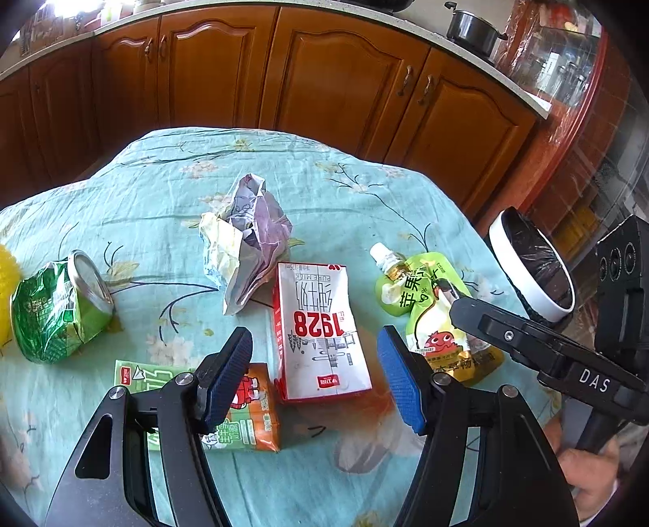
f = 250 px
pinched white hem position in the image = not visible
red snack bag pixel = not found
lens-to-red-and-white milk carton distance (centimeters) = 14.0
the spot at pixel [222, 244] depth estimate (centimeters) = 14.0
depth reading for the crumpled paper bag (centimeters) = 14.6
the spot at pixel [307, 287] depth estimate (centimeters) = 15.3
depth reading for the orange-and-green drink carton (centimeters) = 10.0
